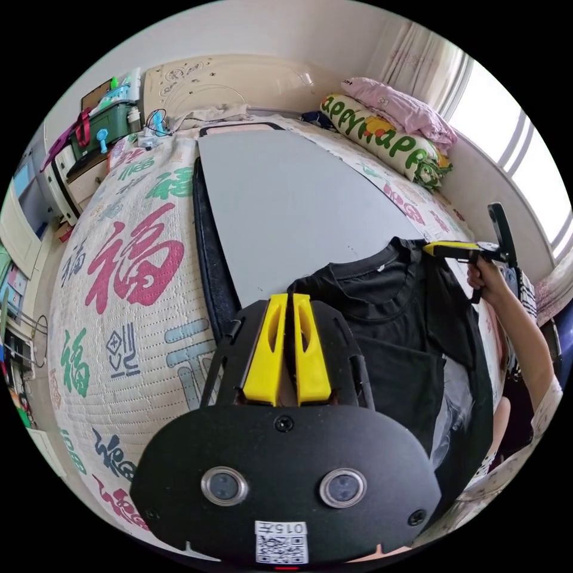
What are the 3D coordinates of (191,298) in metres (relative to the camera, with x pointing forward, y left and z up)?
(0.274, 0.173, -0.011)

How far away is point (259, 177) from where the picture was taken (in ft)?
1.496

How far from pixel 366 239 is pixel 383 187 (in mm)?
550

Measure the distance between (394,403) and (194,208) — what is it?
2.044 ft

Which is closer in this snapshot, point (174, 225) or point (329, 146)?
point (174, 225)

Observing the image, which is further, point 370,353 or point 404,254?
point 404,254

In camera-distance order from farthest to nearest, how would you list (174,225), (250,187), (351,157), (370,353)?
(351,157) > (250,187) > (174,225) > (370,353)

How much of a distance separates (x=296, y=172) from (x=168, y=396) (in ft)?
2.328

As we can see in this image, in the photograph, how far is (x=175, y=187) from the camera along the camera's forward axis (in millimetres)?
416

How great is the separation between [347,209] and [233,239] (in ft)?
1.124

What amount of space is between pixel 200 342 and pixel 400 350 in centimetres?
36.1

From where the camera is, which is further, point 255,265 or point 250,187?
point 250,187

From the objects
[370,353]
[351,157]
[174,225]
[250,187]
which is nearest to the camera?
[370,353]

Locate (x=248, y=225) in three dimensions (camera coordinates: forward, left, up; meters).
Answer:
(0.347, 0.087, 0.147)

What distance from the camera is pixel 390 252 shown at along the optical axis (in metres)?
0.383

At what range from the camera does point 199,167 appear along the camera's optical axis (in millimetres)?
481

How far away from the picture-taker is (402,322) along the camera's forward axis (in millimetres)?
297

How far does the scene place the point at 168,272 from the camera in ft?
0.946

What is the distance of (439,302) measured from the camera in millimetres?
330

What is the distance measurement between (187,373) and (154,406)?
88 mm

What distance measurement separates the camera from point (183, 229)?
0.344 m

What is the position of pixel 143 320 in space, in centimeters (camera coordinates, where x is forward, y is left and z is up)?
(23.6, 26.3, -5.0)

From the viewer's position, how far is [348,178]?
57.3cm
